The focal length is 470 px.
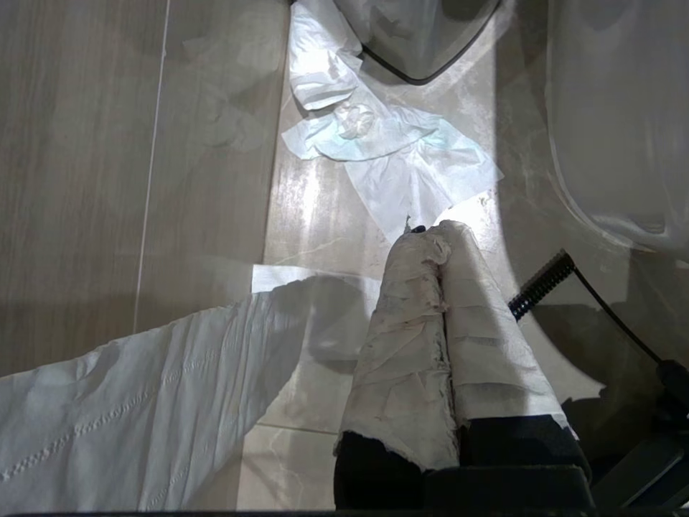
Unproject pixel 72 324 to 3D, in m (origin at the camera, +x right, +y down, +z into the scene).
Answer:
(-0.147, 0.036, 0.269)

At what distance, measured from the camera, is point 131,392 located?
15.5cm

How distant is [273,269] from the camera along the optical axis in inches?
23.53

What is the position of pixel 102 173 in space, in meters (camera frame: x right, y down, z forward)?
(-0.135, -0.048, 0.277)

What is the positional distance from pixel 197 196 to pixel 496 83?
0.39 m

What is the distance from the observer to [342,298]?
60.0 cm

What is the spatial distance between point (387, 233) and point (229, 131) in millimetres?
231

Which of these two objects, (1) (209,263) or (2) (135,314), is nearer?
(2) (135,314)

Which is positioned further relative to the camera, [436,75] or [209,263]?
[436,75]

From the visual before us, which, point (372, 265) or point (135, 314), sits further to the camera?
point (372, 265)

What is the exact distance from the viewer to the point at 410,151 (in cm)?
57.7

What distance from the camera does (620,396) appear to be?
1.832 feet

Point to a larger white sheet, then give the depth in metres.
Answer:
(108, 402), 0.142 metres

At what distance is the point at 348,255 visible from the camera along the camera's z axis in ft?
1.95

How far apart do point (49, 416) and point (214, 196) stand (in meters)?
0.33

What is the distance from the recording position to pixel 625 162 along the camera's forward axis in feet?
1.43

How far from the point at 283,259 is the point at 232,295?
103 millimetres

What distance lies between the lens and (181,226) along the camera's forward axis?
1.247ft
